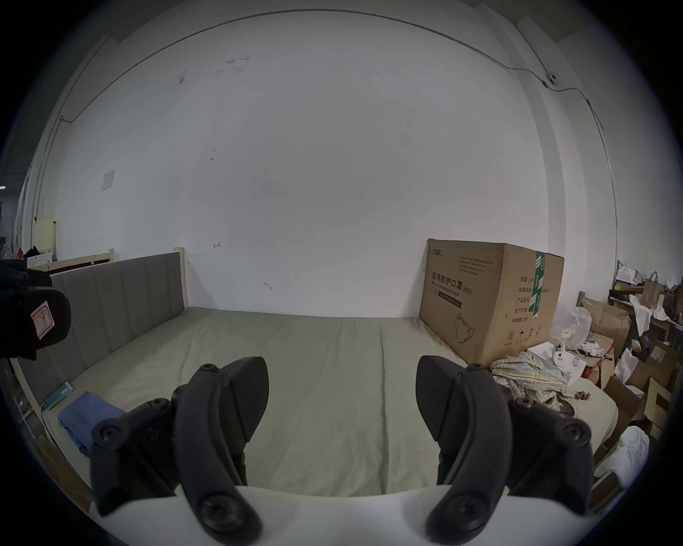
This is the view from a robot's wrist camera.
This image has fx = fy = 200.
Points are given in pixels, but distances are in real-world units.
the spot at 501,178 to the spot at 230,294 dist: 199 centimetres
camera depth of the spot at 418,347: 82 centimetres
the spot at 501,178 camera range: 105 centimetres
the spot at 370,151 distance from viewpoint: 102 centimetres
distance from camera to the spot at 230,294: 110 centimetres
larger camera distance the spot at 234,234 or the spot at 475,272: The spot at 234,234
point-to-point distance the spot at 234,234–the spot at 370,151: 91 centimetres
